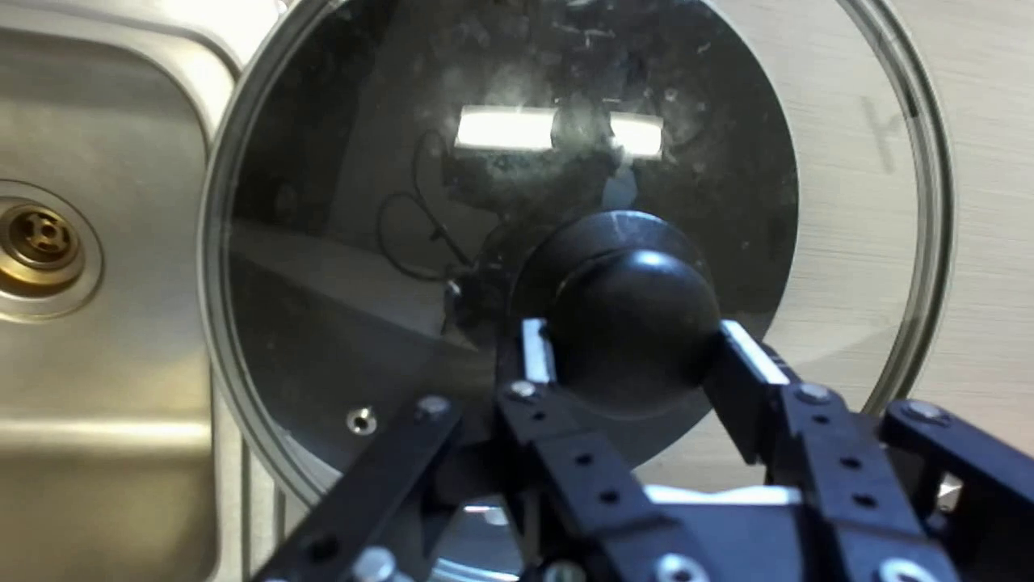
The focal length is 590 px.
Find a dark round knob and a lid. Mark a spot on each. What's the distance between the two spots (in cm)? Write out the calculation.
Dark round knob: at (633, 312), depth ≈ 14.6 cm
Lid: at (443, 124), depth ≈ 19.2 cm
Gap in the image plane ≈ 7.9 cm
Depth gap = 19.2 - 14.6 = 4.6 cm
Total distance = √(gap in the image plane² + depth gap²) = √(7.9² + 4.6²) = 9.1 cm
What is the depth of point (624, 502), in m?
0.087
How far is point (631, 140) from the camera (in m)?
0.197
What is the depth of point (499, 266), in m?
0.203
